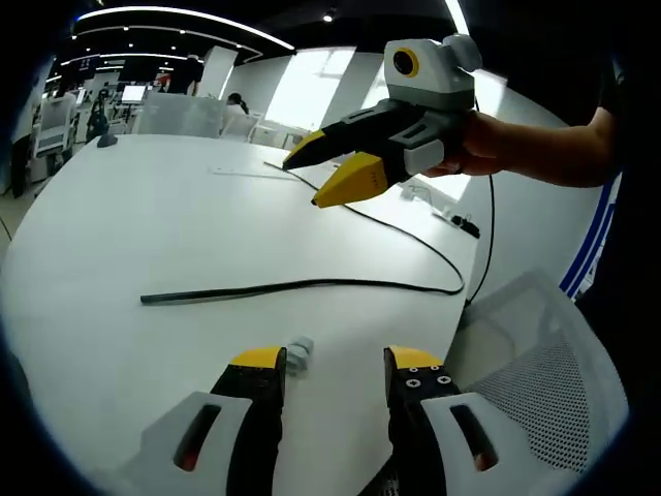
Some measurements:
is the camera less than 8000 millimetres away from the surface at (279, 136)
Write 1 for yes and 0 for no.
1
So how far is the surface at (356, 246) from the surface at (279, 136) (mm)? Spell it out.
three thousand five hundred sixty-six millimetres
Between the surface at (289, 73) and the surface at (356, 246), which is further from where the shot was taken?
the surface at (289, 73)
